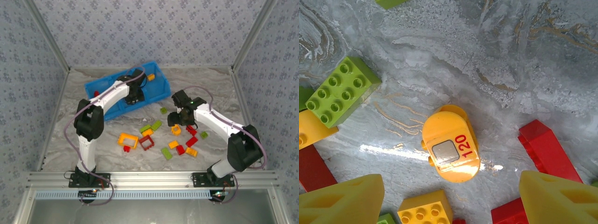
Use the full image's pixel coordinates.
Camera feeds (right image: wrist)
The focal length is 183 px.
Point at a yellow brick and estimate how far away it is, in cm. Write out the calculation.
Position in the image: (425, 210)
Endpoints: (400, 206), (450, 206)
Span in the image = 450 - 400 = 50 px
Actual span ≈ 5.2 cm
Depth = focal length · actual span / span in the image = 183 · 5.2 / 50 = 19.0 cm
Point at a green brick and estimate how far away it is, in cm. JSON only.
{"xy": [341, 91], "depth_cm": 16.0}
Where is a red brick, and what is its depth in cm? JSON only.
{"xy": [549, 152], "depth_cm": 14.0}
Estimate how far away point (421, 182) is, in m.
0.193
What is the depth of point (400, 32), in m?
0.163
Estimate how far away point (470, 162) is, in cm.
14.8
